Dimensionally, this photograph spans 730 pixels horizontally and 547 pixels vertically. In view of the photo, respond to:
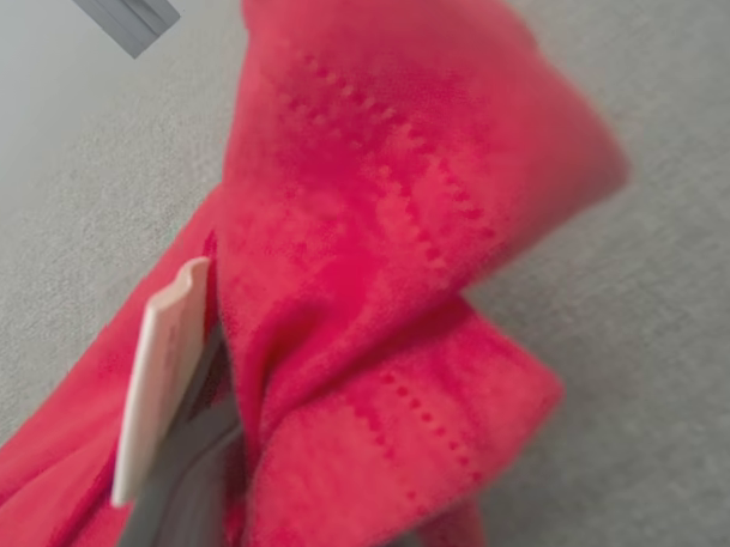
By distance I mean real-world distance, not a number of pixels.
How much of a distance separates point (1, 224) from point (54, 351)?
0.498 feet

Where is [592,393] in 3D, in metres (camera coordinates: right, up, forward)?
(0.039, -0.021, 0.114)

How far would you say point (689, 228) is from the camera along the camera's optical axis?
11.8cm

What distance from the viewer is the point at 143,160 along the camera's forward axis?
9.46 inches

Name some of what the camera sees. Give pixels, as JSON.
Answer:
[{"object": "label", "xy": [158, 386]}, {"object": "red cloth", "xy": [380, 159]}]

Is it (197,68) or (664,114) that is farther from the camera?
(197,68)

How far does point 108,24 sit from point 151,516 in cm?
62.9

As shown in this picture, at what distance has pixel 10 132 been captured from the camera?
61.6 cm

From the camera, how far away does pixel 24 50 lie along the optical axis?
558 mm

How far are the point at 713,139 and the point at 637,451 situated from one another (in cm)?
6.1

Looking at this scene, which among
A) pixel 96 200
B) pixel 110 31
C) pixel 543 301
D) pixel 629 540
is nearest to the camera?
pixel 629 540

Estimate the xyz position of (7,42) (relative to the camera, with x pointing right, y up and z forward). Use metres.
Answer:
(-0.372, 0.242, 0.546)

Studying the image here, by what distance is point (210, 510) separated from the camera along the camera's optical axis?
6.5cm

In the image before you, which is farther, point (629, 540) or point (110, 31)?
point (110, 31)

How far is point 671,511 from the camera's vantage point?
101mm

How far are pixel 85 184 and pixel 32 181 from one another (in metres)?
0.08

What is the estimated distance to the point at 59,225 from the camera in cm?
25.8

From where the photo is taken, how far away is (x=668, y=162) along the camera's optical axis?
12.4 centimetres
